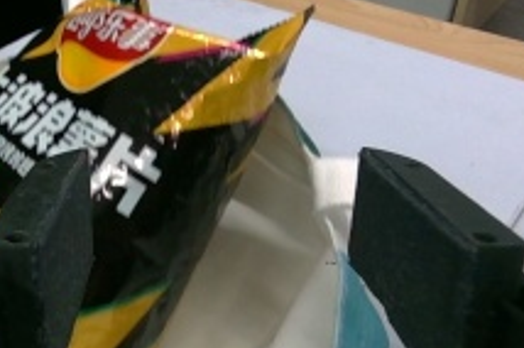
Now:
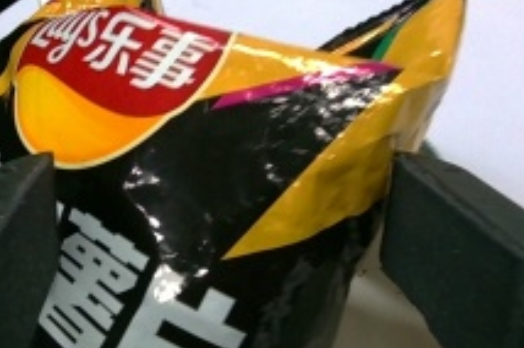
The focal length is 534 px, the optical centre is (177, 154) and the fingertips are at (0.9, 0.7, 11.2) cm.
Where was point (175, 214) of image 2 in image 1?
[132, 110]
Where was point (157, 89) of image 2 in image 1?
[131, 50]
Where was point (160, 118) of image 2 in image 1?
[129, 64]
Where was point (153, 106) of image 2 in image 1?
[127, 58]
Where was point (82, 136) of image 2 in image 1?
[89, 73]
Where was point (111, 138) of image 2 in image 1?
[104, 73]
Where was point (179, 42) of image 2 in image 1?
[145, 26]
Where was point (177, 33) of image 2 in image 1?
[145, 21]
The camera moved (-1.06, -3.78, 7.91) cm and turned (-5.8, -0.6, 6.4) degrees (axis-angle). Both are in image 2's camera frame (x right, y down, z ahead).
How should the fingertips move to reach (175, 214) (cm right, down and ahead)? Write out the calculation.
Match in image 1: (132, 110)
Lens distortion: small
Without the rotation = (132, 110) rotated by (5.8, 0.6, -6.4) degrees = (129, 60)
Parallax in y = 60 - 214 = -154 px
Pixels from centre = 60 - 154 = -94 px
Depth = (focal length × move down - pixels from centre × move ahead) / parallax = (534 × (-3.78) - (-94) × 7.91) / (-154) = (-2018.52 - (-743.54)) / (-154) = -1274.98 / (-154) = 8.3 cm
Right of the camera = (x - centre x) × depth / focal length = (175 - 177) × 8.3 / 534 = 0.0 cm
Down from the camera = (y - centre y) × depth / focal length = (214 - 154) × 8.3 / 534 = 0.9 cm
From the fingertips = (right, down, depth) - fingertips = (0.0, 0.9, 8.3) - (0.9, 0.7, 11.2) = (-0.9, 0.2, -2.9) cm
Would the fingertips close on that exact spot? maybe
